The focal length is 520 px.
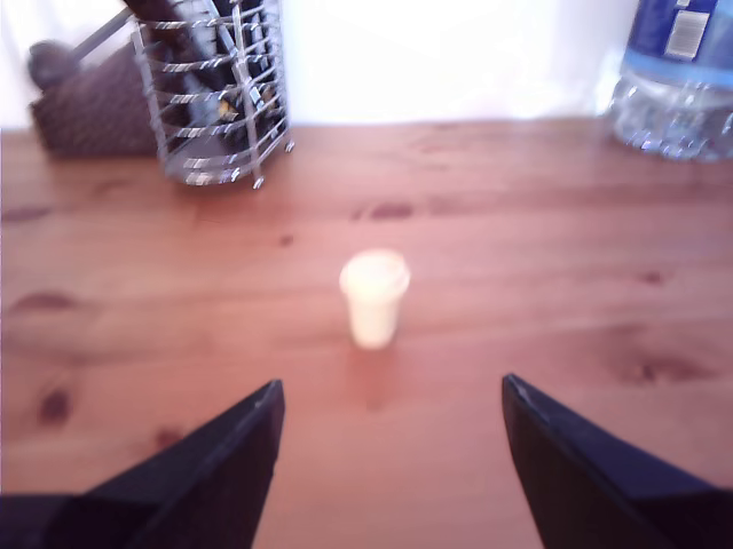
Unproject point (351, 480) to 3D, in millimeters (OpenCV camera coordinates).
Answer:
(-8, 85, 218)

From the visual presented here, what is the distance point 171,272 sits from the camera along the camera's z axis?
13.50 inches

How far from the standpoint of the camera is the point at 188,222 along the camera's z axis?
40.0 centimetres

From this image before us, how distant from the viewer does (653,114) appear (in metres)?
0.514

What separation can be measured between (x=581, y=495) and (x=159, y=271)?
1.030 feet

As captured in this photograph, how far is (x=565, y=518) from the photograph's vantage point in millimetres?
93

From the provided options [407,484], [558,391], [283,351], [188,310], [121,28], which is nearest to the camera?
[407,484]

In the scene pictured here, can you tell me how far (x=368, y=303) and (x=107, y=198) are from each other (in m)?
0.284

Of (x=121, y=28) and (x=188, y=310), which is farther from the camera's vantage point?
(x=121, y=28)

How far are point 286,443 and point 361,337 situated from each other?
0.245 feet

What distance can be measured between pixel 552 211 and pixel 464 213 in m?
0.073

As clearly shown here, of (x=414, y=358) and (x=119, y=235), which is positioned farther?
(x=119, y=235)

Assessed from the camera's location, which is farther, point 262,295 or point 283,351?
point 262,295

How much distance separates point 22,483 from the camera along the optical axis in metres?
0.215

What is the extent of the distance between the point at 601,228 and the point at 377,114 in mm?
293

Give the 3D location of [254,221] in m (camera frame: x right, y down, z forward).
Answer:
(-0.090, -0.045, 0.403)

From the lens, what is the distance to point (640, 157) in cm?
52.5

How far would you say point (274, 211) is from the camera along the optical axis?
16.47 inches

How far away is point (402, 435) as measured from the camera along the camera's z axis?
0.781 ft

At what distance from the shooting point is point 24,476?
0.715ft

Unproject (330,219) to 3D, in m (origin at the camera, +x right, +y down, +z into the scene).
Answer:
(-0.031, -0.048, 0.407)

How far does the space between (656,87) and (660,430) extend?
1.269 feet

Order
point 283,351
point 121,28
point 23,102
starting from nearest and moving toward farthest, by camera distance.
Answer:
point 283,351
point 121,28
point 23,102
